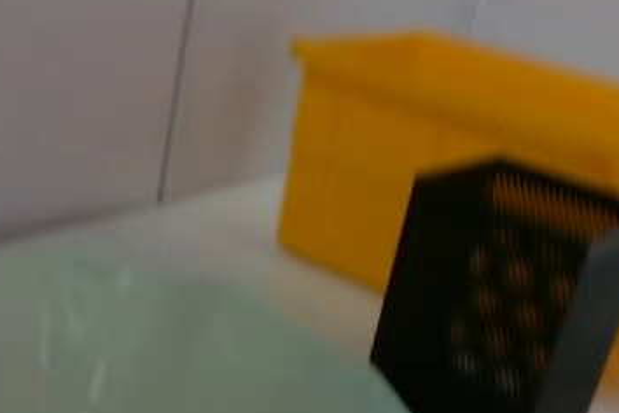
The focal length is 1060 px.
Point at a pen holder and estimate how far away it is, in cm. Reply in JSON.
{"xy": [518, 259], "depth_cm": 38.0}
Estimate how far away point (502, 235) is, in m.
0.381
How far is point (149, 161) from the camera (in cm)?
62.6
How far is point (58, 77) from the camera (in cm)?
54.2
